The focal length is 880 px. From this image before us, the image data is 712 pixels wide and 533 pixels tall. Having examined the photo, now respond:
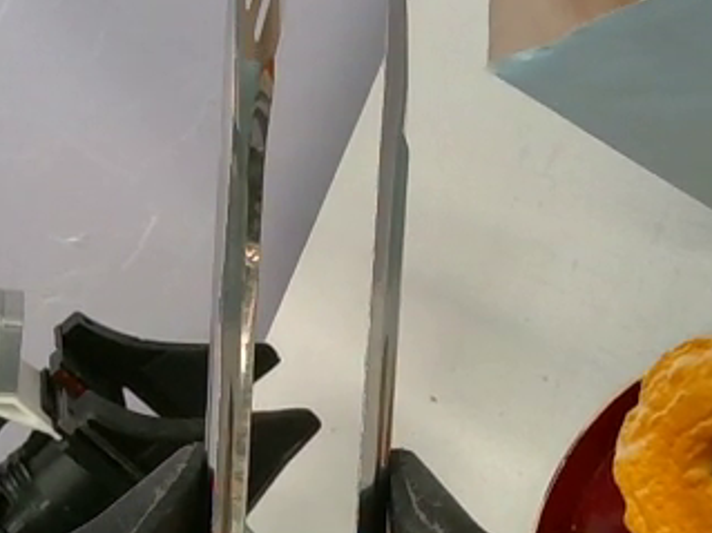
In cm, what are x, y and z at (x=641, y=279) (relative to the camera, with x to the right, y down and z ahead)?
(18.5, 1.0, 57.2)

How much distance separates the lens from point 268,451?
0.438 meters

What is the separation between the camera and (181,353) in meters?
0.515

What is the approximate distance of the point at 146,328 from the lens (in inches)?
33.79

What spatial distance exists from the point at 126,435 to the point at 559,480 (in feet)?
0.918

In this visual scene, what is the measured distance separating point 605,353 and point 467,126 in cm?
25.4

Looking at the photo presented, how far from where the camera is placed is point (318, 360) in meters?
0.810

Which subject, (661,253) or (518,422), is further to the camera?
(518,422)

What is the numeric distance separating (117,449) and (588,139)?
16.05 inches

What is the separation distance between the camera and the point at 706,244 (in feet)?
1.786

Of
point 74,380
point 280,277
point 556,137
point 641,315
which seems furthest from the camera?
point 280,277

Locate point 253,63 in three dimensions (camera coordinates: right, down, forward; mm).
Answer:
(-16, -31, 139)

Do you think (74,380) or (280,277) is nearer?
(74,380)

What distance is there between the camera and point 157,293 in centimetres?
85.7

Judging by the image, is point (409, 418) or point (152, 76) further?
point (152, 76)

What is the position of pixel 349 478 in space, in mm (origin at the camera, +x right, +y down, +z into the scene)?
(-6, 180, 728)

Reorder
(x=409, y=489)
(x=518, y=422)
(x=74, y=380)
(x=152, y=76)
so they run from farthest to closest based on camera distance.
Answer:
(x=152, y=76) → (x=518, y=422) → (x=74, y=380) → (x=409, y=489)

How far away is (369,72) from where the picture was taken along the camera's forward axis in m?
0.915

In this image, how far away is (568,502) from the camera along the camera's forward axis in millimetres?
542

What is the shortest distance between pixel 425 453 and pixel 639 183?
9.95 inches

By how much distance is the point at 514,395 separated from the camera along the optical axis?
62.1cm

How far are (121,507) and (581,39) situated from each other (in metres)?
0.252

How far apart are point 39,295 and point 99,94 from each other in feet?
0.617
